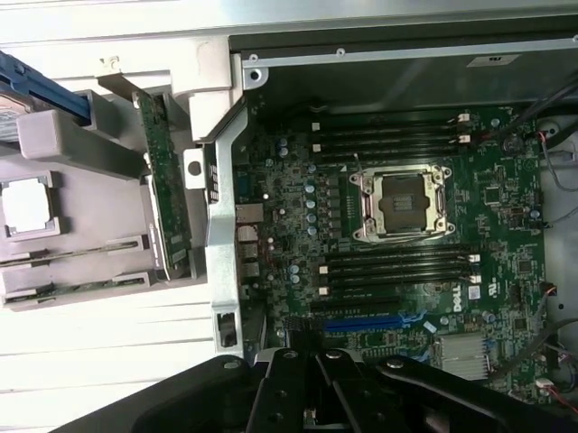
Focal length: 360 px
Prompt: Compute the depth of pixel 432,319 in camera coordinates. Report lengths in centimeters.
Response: ~35.6cm

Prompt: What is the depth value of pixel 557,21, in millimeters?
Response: ~201mm

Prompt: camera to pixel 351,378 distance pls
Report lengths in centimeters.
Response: ~9.4cm

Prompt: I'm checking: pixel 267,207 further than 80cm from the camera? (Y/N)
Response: N

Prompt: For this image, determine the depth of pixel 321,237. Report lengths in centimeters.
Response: ~35.2cm

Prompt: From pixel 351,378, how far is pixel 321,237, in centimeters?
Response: ~26.0cm

